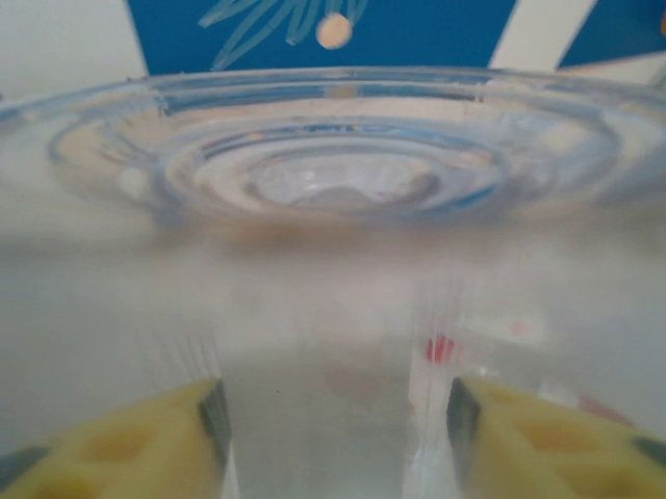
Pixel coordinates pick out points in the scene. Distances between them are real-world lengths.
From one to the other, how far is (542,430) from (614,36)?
70.5cm

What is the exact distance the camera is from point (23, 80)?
35.2cm

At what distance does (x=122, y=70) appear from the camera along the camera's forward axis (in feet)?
1.225

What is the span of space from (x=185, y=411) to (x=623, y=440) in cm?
7.4

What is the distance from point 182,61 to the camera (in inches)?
15.28

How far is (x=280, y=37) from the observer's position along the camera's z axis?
40.4cm

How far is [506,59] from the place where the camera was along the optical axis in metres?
0.536

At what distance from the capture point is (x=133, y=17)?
0.342 meters

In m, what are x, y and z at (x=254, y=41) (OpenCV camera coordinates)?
(-0.077, -0.203, 0.396)

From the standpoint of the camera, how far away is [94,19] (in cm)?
33.3

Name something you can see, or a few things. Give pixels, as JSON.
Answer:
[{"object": "clear plastic bottle", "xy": [333, 177]}]

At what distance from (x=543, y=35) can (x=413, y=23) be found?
204mm

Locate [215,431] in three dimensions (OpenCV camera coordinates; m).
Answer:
(-0.022, 0.035, 0.078)

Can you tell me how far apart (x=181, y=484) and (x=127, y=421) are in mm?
18

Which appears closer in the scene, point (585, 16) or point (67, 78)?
point (67, 78)

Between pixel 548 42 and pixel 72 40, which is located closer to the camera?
pixel 72 40

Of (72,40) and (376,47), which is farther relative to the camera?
(376,47)

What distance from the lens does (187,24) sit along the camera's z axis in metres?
0.363
